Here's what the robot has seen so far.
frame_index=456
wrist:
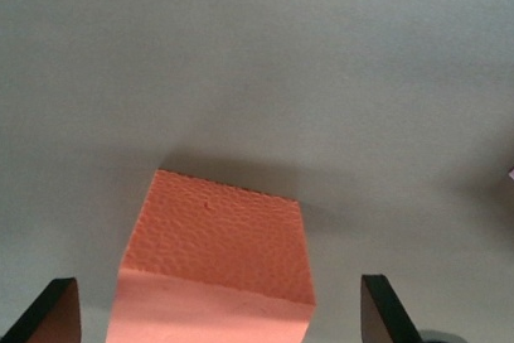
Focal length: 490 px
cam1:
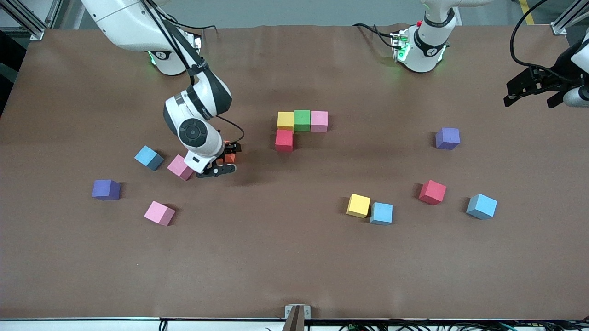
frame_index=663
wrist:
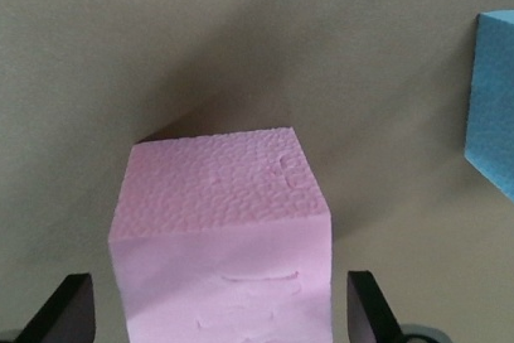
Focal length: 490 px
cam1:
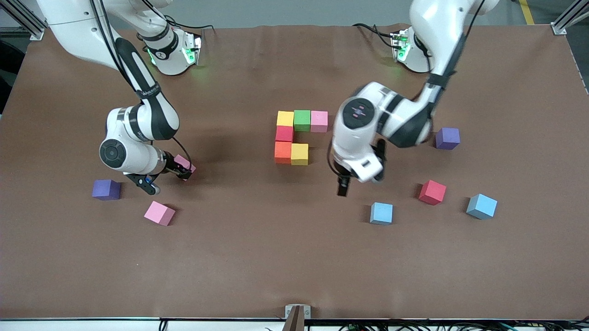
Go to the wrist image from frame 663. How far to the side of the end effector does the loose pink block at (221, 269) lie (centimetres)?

0.2 cm right

